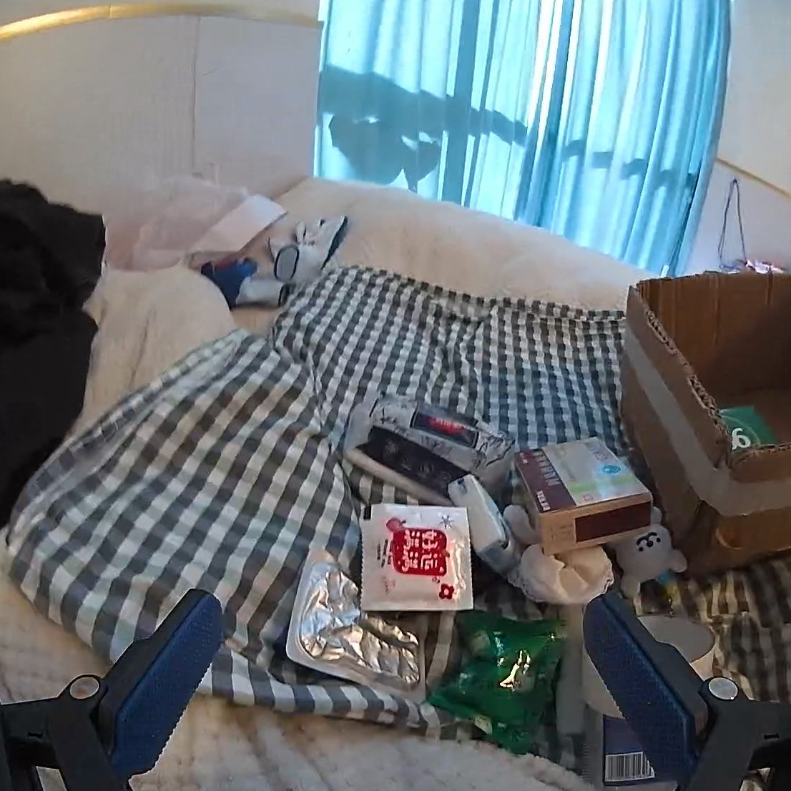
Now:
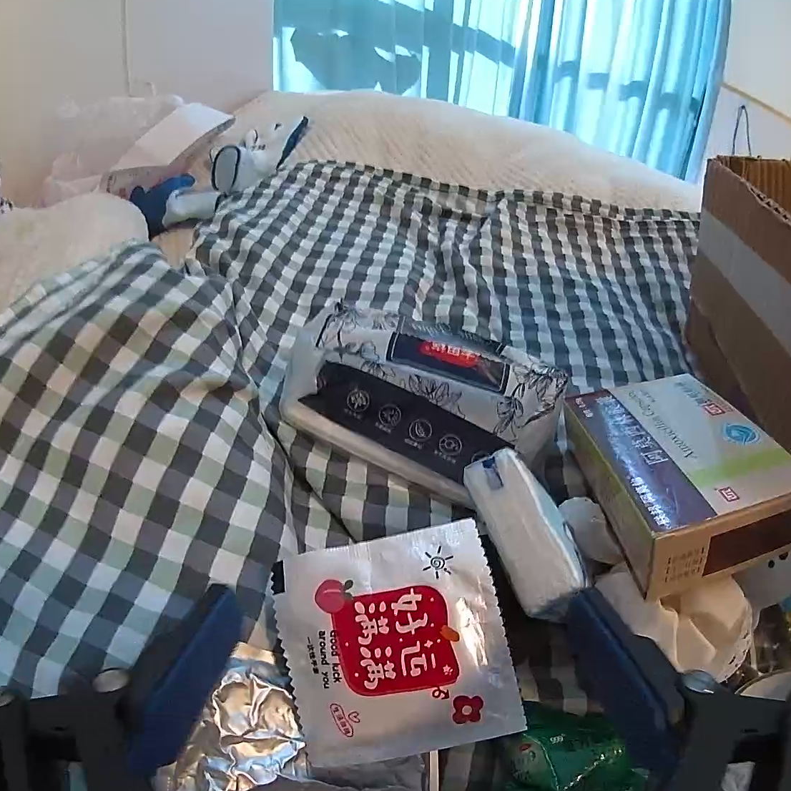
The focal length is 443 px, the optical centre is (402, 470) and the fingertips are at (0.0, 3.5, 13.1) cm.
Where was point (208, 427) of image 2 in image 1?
[312, 455]
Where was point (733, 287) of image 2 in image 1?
[637, 378]
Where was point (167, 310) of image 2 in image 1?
[285, 387]
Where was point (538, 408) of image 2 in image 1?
[493, 457]
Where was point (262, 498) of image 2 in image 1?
[341, 496]
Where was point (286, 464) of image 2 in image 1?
[347, 484]
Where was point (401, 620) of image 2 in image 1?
[425, 542]
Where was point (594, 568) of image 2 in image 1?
[522, 543]
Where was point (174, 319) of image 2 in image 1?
[288, 392]
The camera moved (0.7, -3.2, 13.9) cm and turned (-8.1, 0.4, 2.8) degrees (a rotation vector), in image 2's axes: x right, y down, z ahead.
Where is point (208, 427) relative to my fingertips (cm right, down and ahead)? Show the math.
Match in image 1: (312, 455)
Lens distortion: too large to triangulate
Depth by eye: about 15.1 cm
Right of the camera: about -7.1 cm
Down from the camera: about -1.6 cm
From the fingertips = (right, down, depth) - fingertips = (-7.1, -1.6, 15.1) - (0.0, 3.5, 13.1) = (-7.1, -5.1, 2.0) cm
Between the fingers? no
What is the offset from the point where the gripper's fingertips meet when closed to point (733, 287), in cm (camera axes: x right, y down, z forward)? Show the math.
Match in image 1: (637, 378)
Lens distortion: too large to triangulate
Depth by eye: about 18.1 cm
Right of the camera: about 18.7 cm
Down from the camera: about -10.3 cm
From the fingertips = (right, down, depth) - fingertips = (18.7, -10.3, 18.1) - (0.0, 3.5, 13.1) = (18.7, -13.8, 5.0) cm
Between the fingers? no
